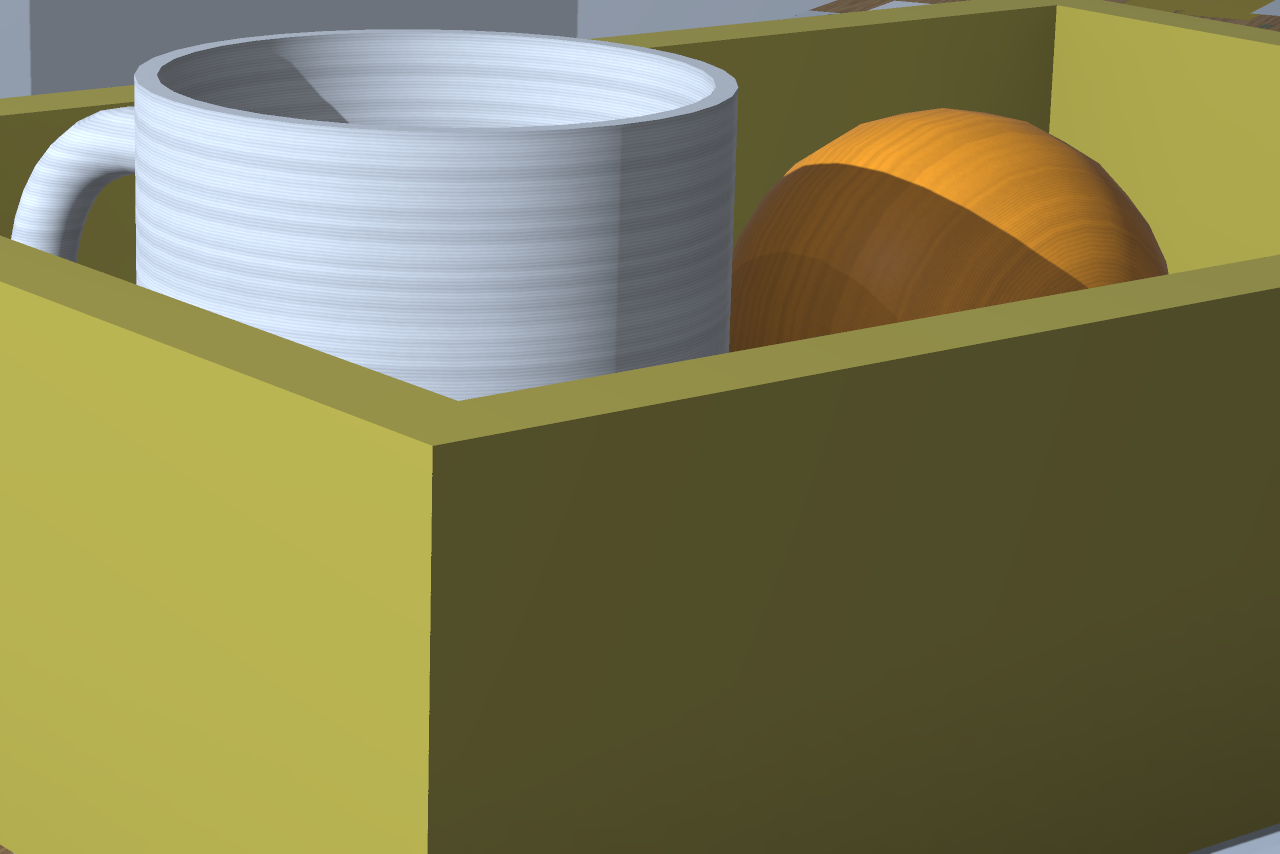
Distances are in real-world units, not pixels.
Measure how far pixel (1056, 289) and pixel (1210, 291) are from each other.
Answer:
83 millimetres
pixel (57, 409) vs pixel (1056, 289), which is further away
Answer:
pixel (1056, 289)
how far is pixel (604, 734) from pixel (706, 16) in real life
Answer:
3611 millimetres
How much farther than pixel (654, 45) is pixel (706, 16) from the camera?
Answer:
3345 millimetres
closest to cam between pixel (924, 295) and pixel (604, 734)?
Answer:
pixel (604, 734)
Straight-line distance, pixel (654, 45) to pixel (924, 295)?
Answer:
115 millimetres
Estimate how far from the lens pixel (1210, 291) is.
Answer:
441 millimetres
